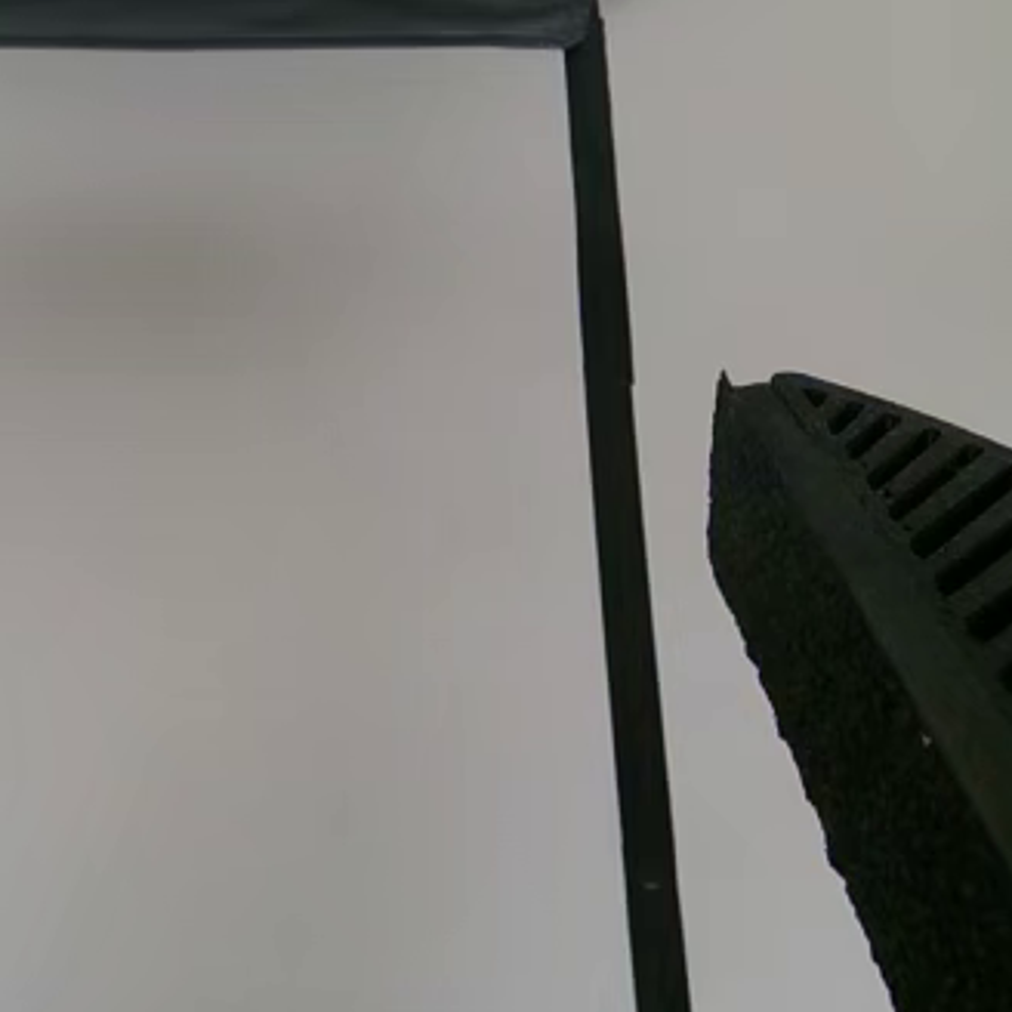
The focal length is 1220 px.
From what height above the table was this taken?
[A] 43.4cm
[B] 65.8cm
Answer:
[A]
